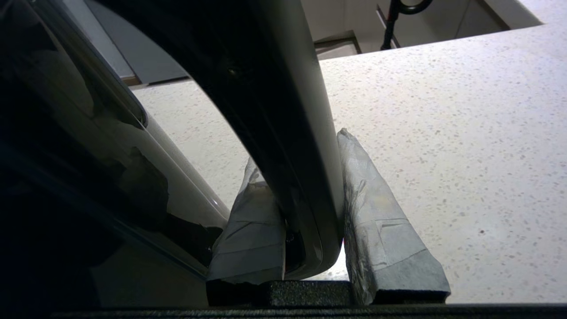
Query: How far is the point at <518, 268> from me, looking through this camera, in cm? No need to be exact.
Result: 24 cm
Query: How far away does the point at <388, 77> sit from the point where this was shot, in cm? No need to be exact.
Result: 39 cm
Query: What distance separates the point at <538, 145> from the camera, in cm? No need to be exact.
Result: 30 cm
